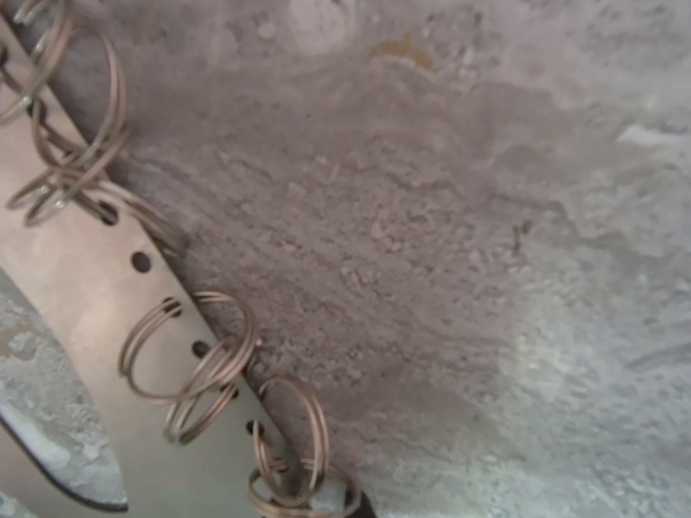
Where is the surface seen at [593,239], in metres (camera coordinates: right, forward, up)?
(0.041, 0.075, 0.003)

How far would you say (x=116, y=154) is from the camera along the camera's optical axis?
2.98 inches

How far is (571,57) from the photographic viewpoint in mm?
67

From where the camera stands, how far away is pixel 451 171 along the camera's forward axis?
0.073 metres

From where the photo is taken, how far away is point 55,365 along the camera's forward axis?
3.69 inches

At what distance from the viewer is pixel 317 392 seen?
0.090m

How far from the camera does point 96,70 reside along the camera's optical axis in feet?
0.237

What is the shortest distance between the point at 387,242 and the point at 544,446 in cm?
5.2

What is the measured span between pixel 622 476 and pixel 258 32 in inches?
4.11

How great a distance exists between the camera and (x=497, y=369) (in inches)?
3.33

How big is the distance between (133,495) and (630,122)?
127 mm

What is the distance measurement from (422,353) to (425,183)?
31 millimetres

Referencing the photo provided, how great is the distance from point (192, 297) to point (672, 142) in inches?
3.34

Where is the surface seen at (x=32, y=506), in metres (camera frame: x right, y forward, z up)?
(-0.085, 0.110, -0.063)

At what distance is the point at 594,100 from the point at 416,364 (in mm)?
51

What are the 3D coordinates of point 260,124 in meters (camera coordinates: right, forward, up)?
(-0.015, 0.073, 0.021)

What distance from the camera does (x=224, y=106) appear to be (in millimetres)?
73

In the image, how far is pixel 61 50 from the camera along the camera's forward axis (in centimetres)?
7.1

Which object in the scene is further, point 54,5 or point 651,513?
point 651,513

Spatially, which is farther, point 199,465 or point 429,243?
point 199,465
